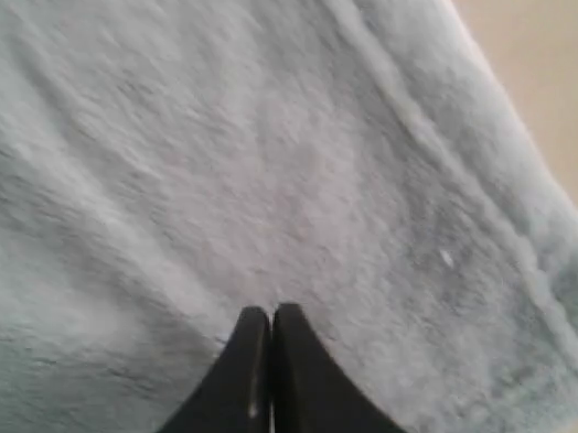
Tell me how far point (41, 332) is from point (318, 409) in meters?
0.083

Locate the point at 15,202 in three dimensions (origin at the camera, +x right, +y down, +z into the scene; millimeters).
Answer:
(-62, -3, 122)

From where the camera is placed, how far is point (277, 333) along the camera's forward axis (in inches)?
4.10

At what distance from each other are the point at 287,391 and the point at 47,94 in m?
0.082

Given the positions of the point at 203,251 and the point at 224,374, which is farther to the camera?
the point at 203,251

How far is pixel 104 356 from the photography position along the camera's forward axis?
0.134 meters

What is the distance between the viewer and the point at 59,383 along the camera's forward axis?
13.6 cm

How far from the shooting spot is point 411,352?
0.146 m

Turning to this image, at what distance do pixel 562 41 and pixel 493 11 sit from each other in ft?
0.059

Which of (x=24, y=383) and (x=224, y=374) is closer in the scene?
(x=224, y=374)

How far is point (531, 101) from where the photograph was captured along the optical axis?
131 millimetres

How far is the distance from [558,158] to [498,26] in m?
0.036

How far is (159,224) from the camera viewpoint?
0.128 meters

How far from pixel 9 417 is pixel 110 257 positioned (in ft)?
0.167

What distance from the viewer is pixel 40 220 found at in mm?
123

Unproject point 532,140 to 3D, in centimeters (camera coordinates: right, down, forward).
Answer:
(5.9, -1.9, 13.4)

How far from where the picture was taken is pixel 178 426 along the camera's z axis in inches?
2.92

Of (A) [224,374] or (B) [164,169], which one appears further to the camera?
(B) [164,169]

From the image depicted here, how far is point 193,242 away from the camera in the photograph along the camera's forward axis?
13.1cm

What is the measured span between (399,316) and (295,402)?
6.8cm

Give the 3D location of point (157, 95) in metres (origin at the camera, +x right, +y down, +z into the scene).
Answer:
(-0.029, -0.027, 0.120)
